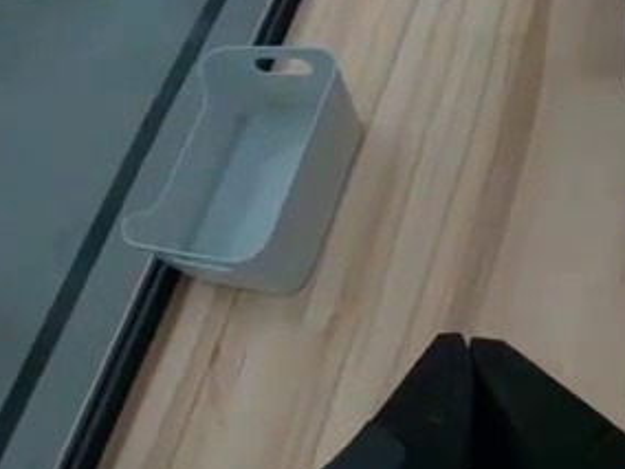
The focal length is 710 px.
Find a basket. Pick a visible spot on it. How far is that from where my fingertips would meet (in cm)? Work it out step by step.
Where the fingertips would meet: at (475, 375), depth ~ 11.0 cm
Basket: at (240, 168), depth ~ 65.5 cm
Forward = object depth - fingertip depth = 65.5 - 11.0 = 54.5 cm
Right of the fingertips ~ -16.5 cm
Down from the fingertips ~ -9.5 cm
Total distance = sqrt(forward**2 + right**2 + down**2) = sqrt(54.5**2 + (-16.5)**2 + (-9.5)**2) = 57.7 cm
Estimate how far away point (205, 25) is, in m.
2.190
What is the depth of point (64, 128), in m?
2.169
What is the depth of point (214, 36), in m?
2.151
